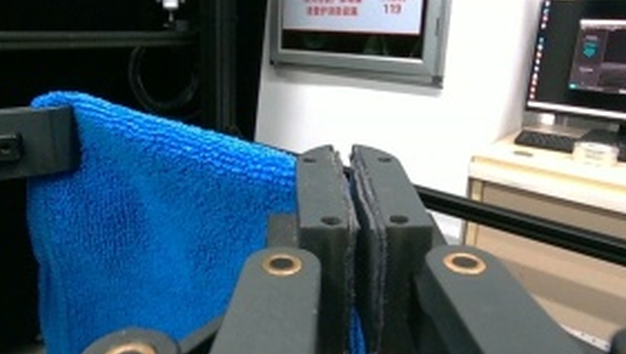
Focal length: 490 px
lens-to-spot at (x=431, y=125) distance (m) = 1.37
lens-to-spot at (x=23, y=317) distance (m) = 1.45
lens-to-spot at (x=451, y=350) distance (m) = 0.06
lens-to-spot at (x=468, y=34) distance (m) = 1.26
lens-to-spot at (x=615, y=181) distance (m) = 1.15
